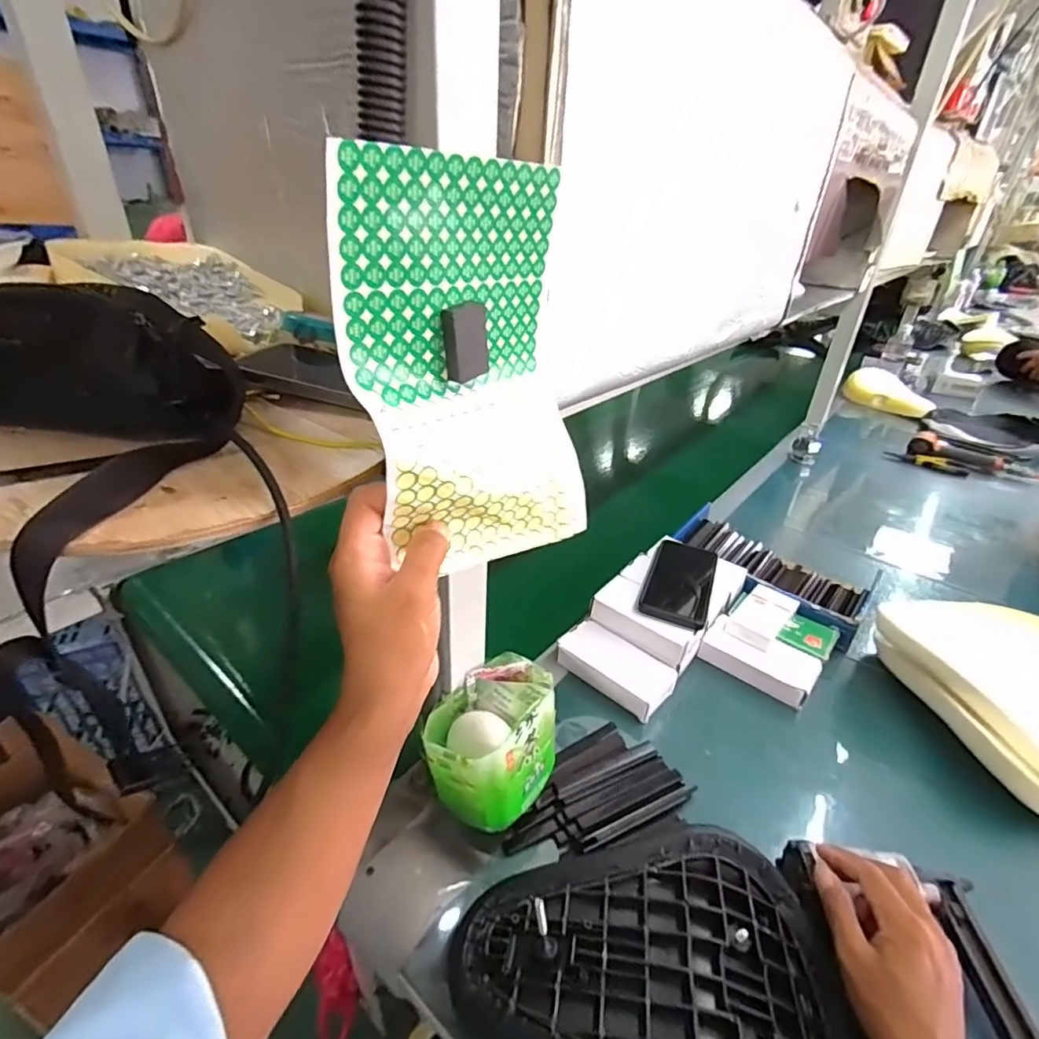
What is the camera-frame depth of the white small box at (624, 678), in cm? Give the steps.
Edge pixels: (567, 633), (665, 701)
Actual size parallel to the image plane ≈ 13.6 cm
Size in pixels = √((665 − 567)² + (701 − 633)²) = 119 px
Focal length ≈ 540 px
Distance from the camera = focal length × actual size / size in pixels = 540 × 13.6 / 119 = 61.7 cm
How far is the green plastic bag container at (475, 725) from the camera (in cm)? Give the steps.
Edge pixels: (493, 657), (492, 833)
Actual size parallel to the image plane ≈ 14.5 cm
Size in pixels = √((493 − 492)² + (833 − 657)²) = 176 px
Distance from the camera = focal length × actual size / size in pixels = 540 × 14.5 / 176 = 44.5 cm
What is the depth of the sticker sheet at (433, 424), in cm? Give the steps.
Edge pixels: (424, 148), (463, 571)
Actual size parallel to the image plane ≈ 23.4 cm
Size in pixels = √((463 − 424)² + (571 − 148)²) = 425 px
Distance from the camera = focal length × actual size / size in pixels = 540 × 23.4 / 425 = 29.7 cm
